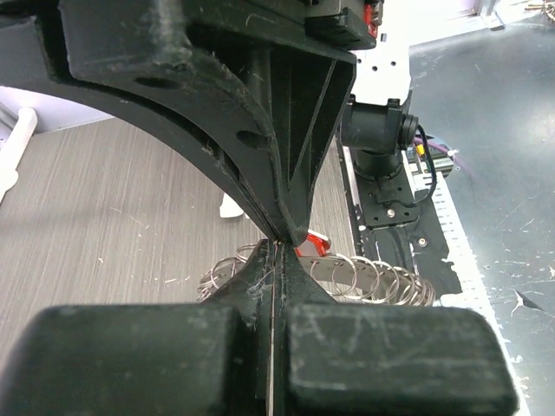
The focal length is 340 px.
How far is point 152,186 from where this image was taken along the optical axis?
59.0cm

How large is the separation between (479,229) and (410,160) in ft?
0.441

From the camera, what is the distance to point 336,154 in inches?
21.00

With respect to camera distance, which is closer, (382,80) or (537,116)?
(382,80)

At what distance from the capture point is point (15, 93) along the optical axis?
2.378 ft

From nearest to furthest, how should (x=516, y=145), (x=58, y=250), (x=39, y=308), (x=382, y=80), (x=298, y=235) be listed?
(x=298, y=235)
(x=382, y=80)
(x=516, y=145)
(x=39, y=308)
(x=58, y=250)

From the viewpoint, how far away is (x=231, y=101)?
0.217ft

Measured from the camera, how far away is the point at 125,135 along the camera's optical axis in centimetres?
67.6

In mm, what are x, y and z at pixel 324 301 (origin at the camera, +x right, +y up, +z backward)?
(11, -22, -81)

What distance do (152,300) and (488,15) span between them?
742 mm

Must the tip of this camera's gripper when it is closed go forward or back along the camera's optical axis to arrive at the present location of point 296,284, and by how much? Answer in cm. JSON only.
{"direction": "back", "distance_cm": 5.5}

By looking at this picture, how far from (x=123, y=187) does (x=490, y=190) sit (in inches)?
22.84

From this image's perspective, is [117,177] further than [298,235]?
Yes

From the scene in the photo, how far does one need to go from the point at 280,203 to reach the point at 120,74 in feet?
0.237

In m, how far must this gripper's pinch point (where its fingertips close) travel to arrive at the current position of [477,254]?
0.360

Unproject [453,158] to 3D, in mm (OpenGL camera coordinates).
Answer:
(252, 73, -482)

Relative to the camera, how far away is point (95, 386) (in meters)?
0.030

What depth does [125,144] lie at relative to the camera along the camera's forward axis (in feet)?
2.173

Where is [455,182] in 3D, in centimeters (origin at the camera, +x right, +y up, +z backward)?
(24.5, 3.7, -46.5)

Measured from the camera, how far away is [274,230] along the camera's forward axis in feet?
0.454

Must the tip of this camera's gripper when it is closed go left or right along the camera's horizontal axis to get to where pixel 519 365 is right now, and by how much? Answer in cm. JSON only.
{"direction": "right", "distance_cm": 25.2}

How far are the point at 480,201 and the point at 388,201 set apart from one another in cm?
11.7

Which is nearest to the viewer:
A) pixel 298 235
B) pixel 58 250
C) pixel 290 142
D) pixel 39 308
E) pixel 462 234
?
pixel 290 142

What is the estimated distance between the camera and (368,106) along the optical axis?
0.374 meters

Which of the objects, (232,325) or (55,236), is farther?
(55,236)

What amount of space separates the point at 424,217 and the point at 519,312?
148mm

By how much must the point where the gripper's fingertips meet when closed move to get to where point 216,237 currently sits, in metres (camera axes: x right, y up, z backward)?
(-0.089, -0.025, -0.359)
